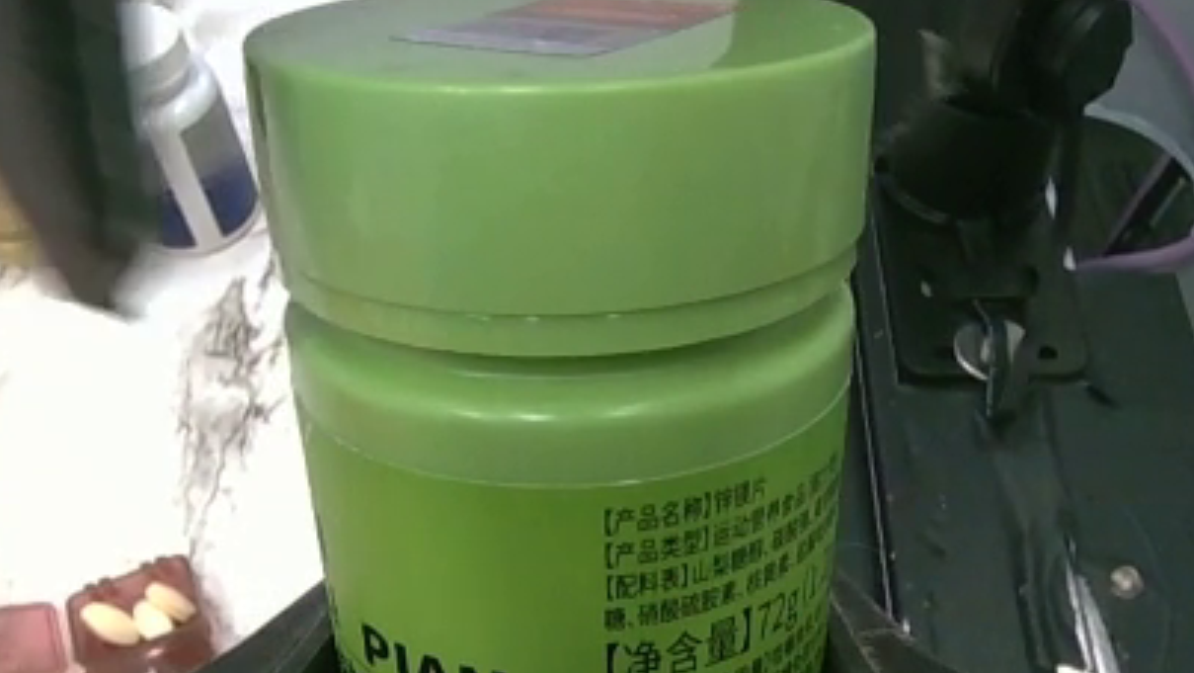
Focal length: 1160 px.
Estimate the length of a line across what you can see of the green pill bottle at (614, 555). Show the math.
Real span ~ 4.4 cm
Endpoints: (324, 555), (831, 555)
Apparent span = 831 - 324 = 507 px
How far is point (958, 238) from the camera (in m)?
0.454
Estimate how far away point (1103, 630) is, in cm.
37.2
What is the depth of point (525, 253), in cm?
7.6
